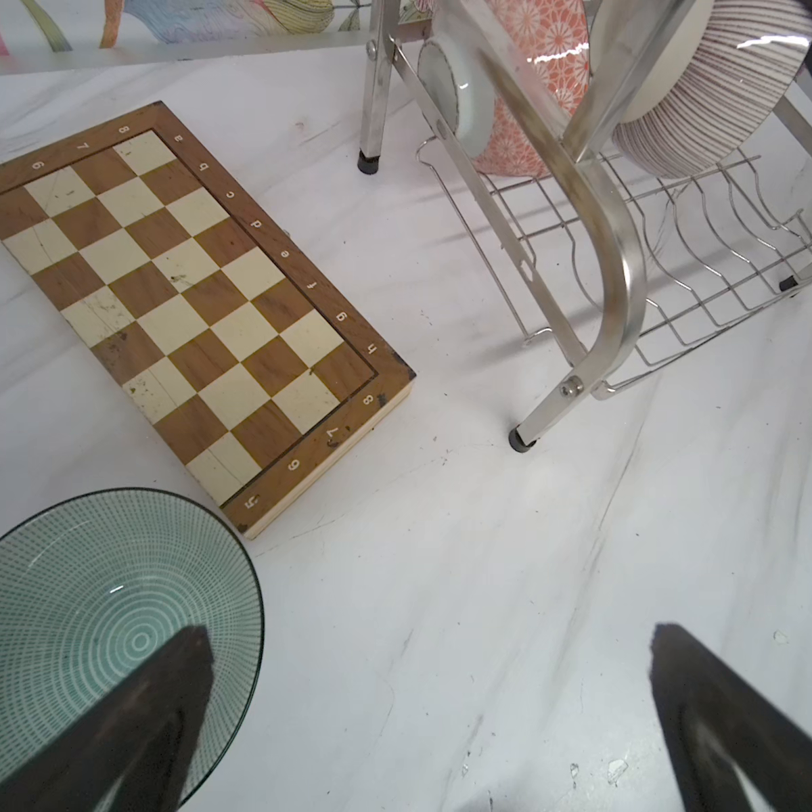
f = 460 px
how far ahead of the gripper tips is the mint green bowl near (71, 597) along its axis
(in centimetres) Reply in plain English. The remaining forward travel before the fingers are even with the mint green bowl near (71, 597) is 8.0 centimetres.
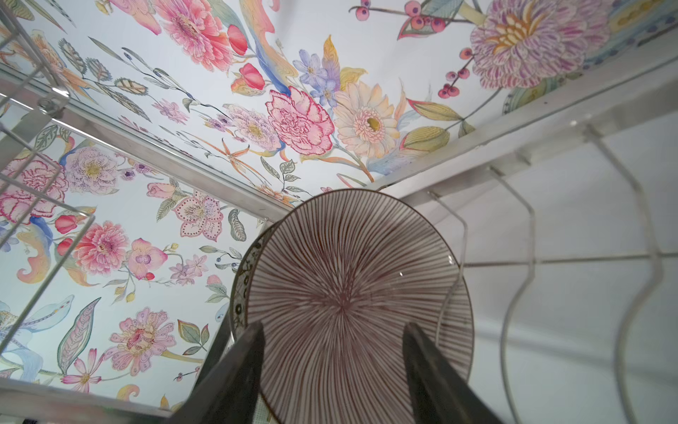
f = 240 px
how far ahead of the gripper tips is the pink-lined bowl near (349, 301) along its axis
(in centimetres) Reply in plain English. The remaining forward travel before the fingers are even with the pink-lined bowl near (349, 301) is 5.0 centimetres.
